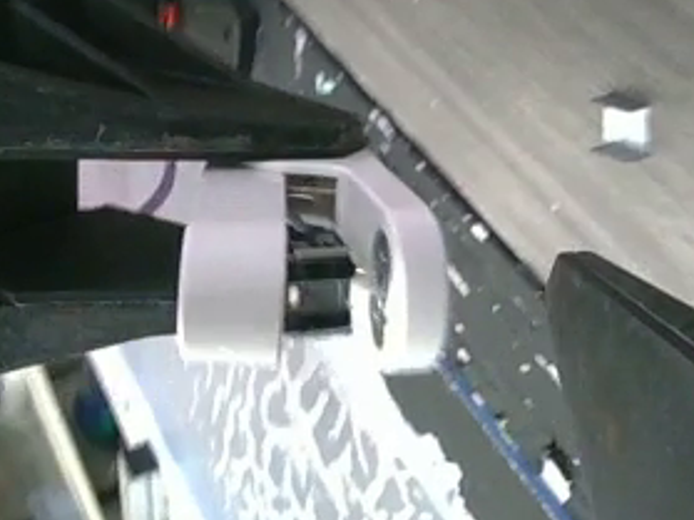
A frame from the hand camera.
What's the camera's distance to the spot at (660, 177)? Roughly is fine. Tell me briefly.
Maybe 23cm.
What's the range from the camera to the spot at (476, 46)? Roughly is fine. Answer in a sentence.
Its depth is about 27cm.
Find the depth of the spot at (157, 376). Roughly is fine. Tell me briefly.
Around 72cm.
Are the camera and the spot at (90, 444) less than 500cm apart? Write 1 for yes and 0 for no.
1
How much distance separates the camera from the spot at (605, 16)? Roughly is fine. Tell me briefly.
23cm.
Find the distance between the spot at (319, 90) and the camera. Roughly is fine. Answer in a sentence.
I'd say 36cm.
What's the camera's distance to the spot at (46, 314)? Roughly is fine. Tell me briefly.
Looks like 18cm.
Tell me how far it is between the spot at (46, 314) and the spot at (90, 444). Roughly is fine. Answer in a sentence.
That's roughly 391cm.
